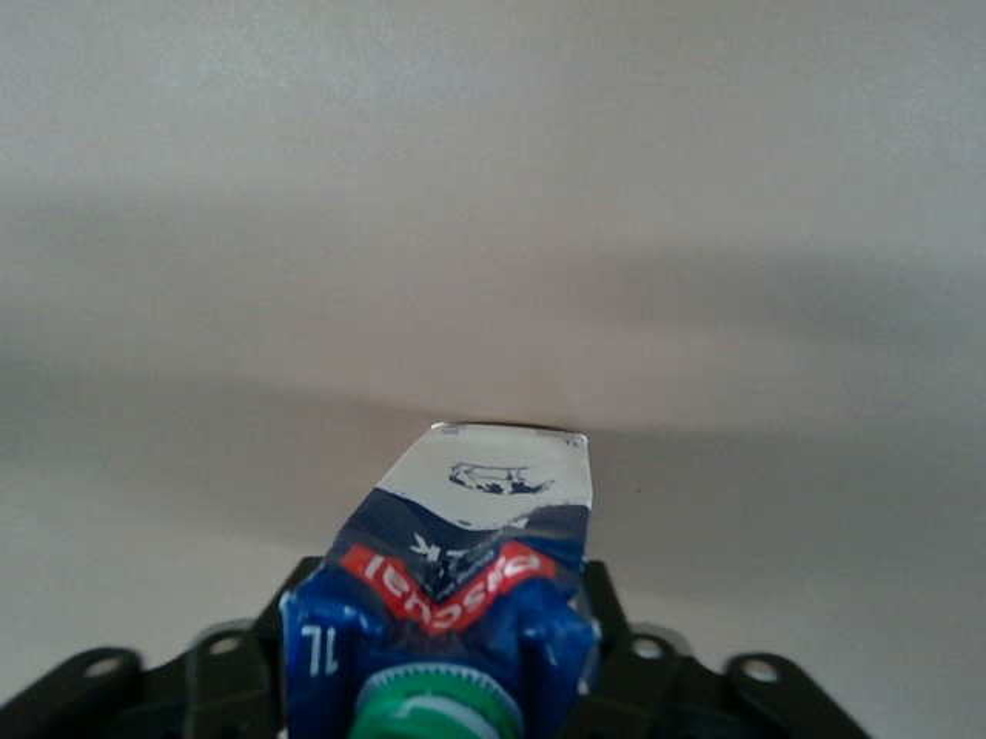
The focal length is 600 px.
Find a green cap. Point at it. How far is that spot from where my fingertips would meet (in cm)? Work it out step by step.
Where the fingertips would meet: at (457, 588), depth ~ 16.4 cm
Green cap: at (419, 699), depth ~ 12.3 cm
Forward = object depth - fingertip depth = 12.3 - 16.4 = -4.1 cm
Right of the fingertips ~ -0.5 cm
Down from the fingertips ~ 0.8 cm
Straight-line distance = sqrt(forward**2 + right**2 + down**2) = sqrt((-4.1)**2 + (-0.5)**2 + 0.8**2) = 4.2 cm
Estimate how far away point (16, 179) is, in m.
0.27
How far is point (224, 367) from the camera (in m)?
0.29
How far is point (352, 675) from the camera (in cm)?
12.8
